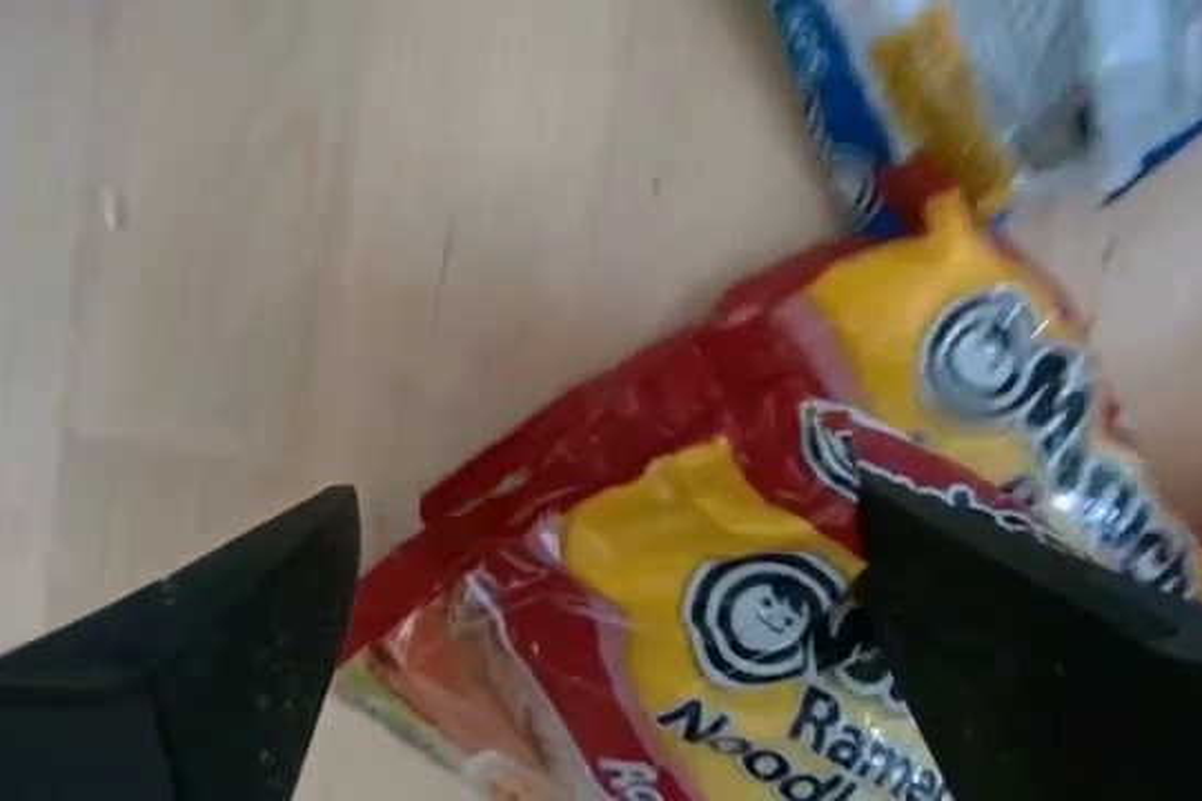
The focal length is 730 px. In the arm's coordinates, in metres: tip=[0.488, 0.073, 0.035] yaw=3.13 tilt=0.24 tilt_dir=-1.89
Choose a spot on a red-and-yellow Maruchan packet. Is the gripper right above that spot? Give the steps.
Red-and-yellow Maruchan packet: pixel (755, 579)
Spot straight below the gripper: (599, 525)
Error right in the picture ≈ 0.022 m
Error up in the picture ≈ -0.006 m
Picture right, in the arm's axes = (cos(yaw), sin(yaw)) = (cos(3.13), sin(3.13)) = (-1.000, 0.012)
Picture up, in the arm's axes = (-sin(yaw), cos(yaw)) = (-0.012, -1.000)
Move = error right × picture right + error up × picture up = 0.022 × (-1.000, 0.012) + (-0.006) × (-0.012, -1.000) = (-0.022, 0.006) m
New position = tip + move = (0.488, 0.073) + (-0.022, 0.006) = (0.466, 0.079) m
Distance to move = √((-0.022)² + 0.006²) = 0.023 m
Lined up (within 0.02 m)? 0.023 ≥ 0.02, so no
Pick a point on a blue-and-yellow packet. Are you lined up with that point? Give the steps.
Blue-and-yellow packet: pixel (956, 90)
Spot straight below the gripper: (599, 525)
Error right in the picture ≈ 0.063 m
Error up in the picture ≈ 0.070 m
Picture right, in the arm's axes = (cos(yaw), sin(yaw)) = (cos(3.13), sin(3.13)) = (-1.000, 0.012)
Picture up, in the arm's axes = (-sin(yaw), cos(yaw)) = (-0.012, -1.000)
Move = error right × picture right + error up × picture up = 0.063 × (-1.000, 0.012) + 0.070 × (-0.012, -1.000) = (-0.064, -0.069) m
New position = tip + move = (0.488, 0.073) + (-0.064, -0.069) = (0.424, 0.004) m
Distance to move = √((-0.064)² + (-0.069)²) = 0.094 m
Lined up (within 0.02 m)? 0.094 ≥ 0.02, so no
